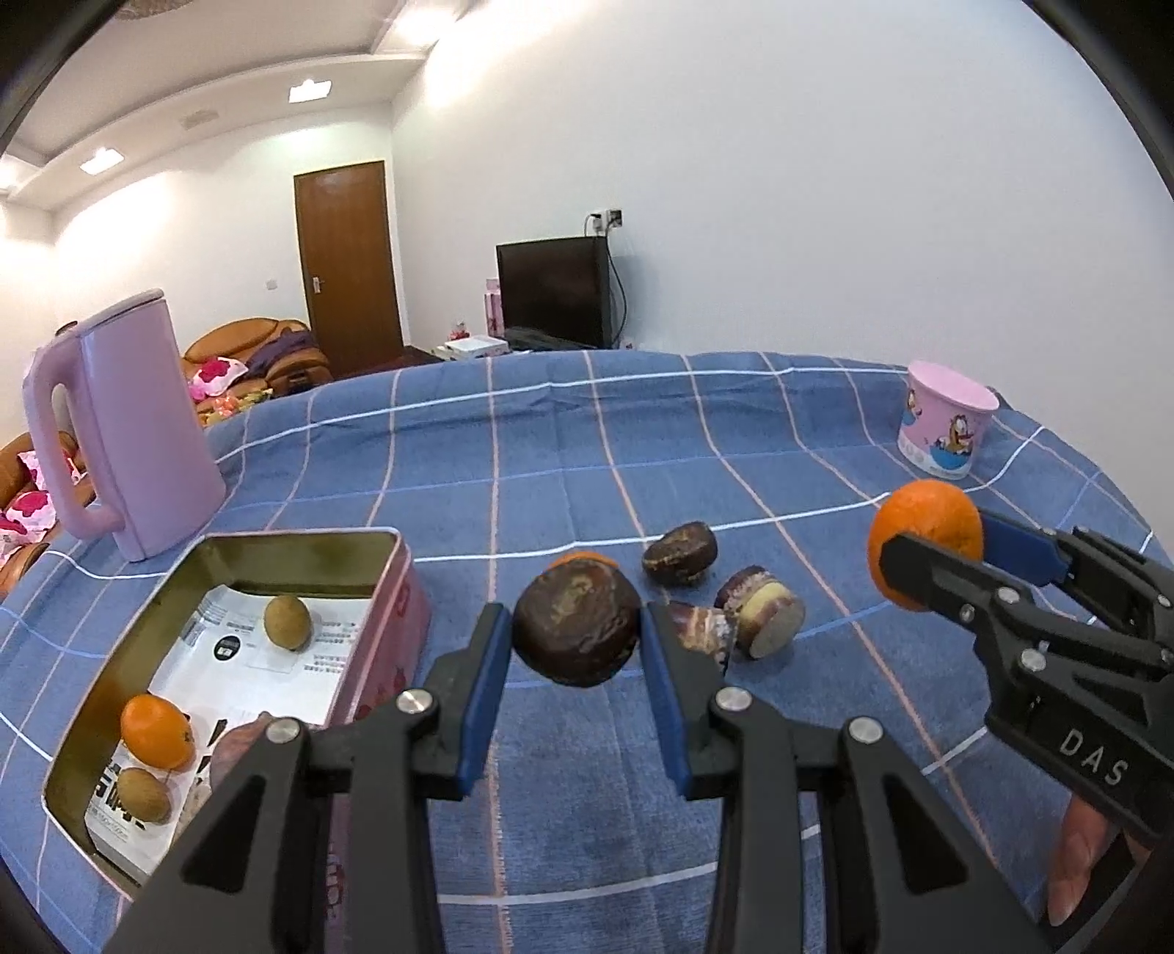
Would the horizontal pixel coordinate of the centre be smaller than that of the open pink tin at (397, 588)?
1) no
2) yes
1

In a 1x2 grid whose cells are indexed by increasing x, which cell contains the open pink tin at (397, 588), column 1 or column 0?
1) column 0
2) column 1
1

